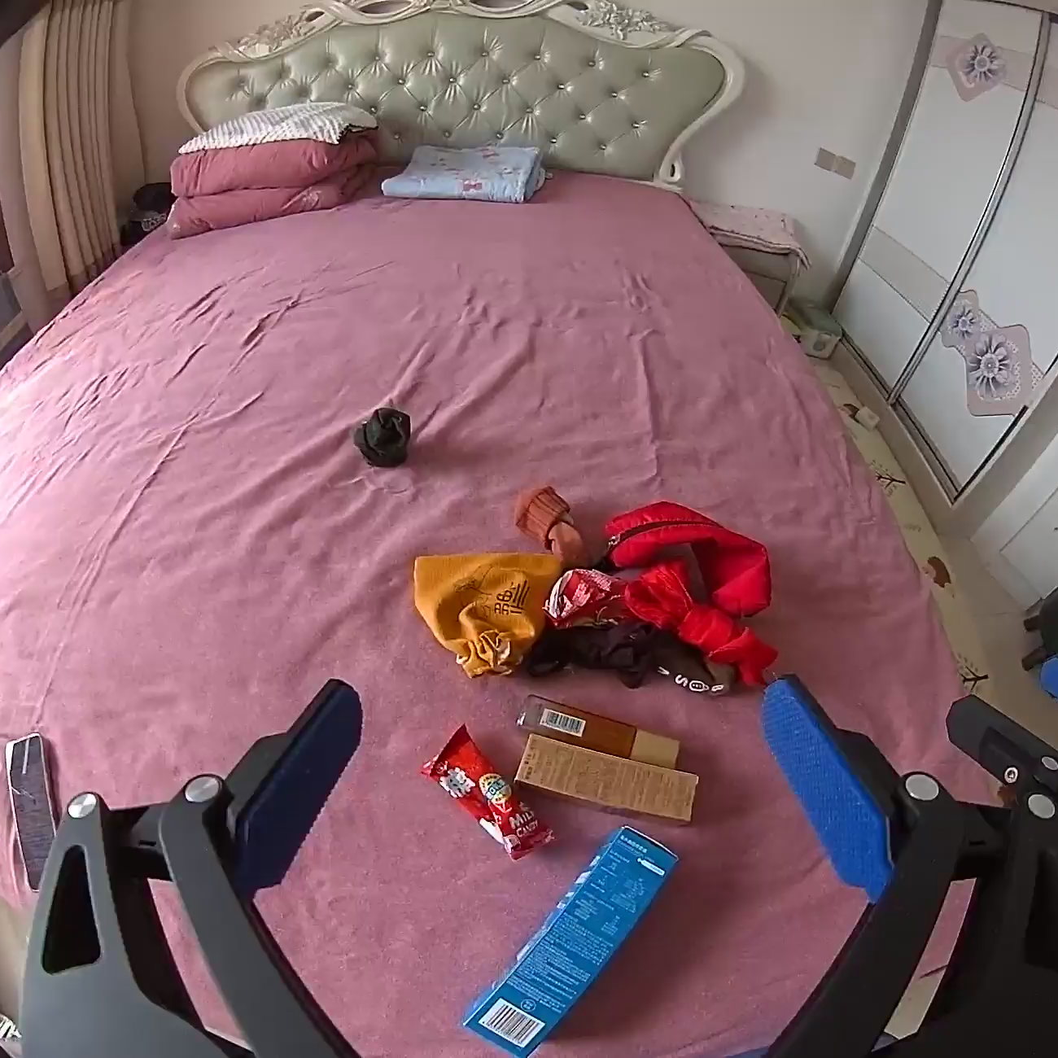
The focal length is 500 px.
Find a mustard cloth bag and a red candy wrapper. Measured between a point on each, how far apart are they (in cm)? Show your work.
Mustard cloth bag: at (480, 604), depth ≈ 38.5 cm
Red candy wrapper: at (458, 769), depth ≈ 32.5 cm
Offset across the image ≈ 11.4 cm
Depth offset = 38.5 - 32.5 = 6.0 cm
Distance = √(offset across the image² + depth offset²) = √(11.4² + 6.0²) = 12.9 cm
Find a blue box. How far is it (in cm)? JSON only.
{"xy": [611, 894], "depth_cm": 25.6}
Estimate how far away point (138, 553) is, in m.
0.393
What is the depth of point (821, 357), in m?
1.967
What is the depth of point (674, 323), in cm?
79.6
